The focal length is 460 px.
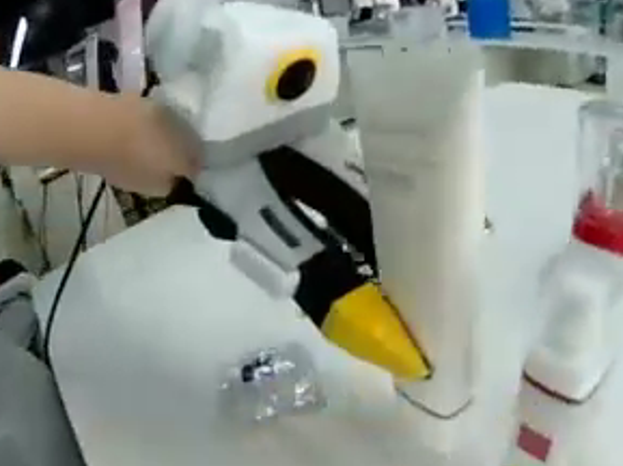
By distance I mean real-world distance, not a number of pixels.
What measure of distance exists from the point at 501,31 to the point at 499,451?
2.963 m

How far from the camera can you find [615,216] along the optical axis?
0.132 m

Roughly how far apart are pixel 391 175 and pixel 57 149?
7.37 inches

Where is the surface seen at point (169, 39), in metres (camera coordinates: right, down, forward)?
(-0.058, -0.083, 0.171)

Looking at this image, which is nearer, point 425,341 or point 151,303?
point 425,341

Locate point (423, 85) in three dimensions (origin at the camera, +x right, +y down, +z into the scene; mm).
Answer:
(35, -48, 137)

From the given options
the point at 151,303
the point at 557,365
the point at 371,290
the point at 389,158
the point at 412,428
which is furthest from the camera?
the point at 151,303

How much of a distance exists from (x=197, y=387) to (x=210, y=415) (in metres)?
0.031

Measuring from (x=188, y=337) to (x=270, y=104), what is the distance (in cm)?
22.0

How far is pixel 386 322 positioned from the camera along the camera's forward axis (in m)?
0.178

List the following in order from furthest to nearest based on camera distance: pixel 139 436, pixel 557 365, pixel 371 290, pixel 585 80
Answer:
1. pixel 585 80
2. pixel 139 436
3. pixel 371 290
4. pixel 557 365

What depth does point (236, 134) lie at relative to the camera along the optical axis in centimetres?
19.0

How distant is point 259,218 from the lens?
197 mm

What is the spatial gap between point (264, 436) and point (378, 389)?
73 mm

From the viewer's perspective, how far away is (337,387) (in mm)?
263

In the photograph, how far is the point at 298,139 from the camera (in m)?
0.224

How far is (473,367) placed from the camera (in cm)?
18.1

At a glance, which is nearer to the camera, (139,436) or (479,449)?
(479,449)

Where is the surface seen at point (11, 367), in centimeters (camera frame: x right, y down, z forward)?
(-25.4, 10.3, 30.9)

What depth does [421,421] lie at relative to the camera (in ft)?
0.741

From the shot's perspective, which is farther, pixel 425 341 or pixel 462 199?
pixel 425 341

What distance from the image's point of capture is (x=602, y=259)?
0.135 meters

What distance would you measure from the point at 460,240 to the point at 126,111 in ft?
0.601
